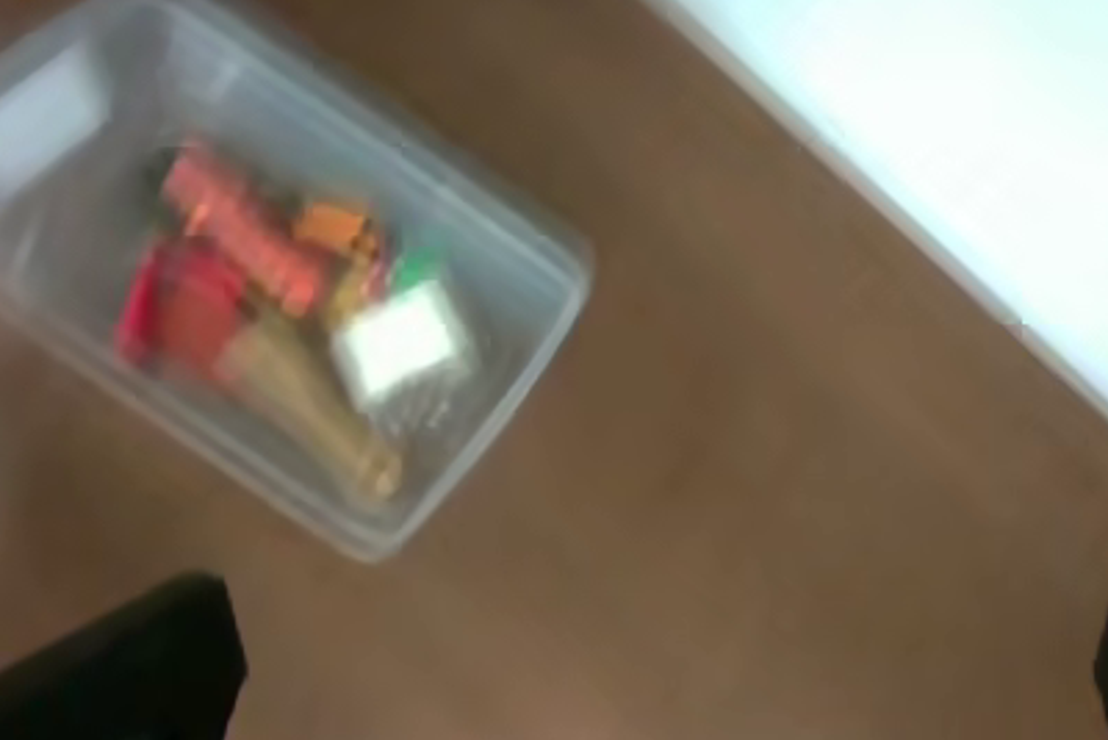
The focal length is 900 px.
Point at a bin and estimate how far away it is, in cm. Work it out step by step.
Position in the image: (26, 123)
Endpoints: (116, 394), (331, 84)
Size in the image = √((331 - 116)² + (394 - 84)²) = 377 px
Physical size ≈ 21.2 cm
Depth = focal length × physical size / size in the image = 900 × 21.2 / 377 = 50.6 cm
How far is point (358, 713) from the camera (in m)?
0.470
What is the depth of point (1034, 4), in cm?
54.5
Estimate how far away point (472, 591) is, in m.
0.510
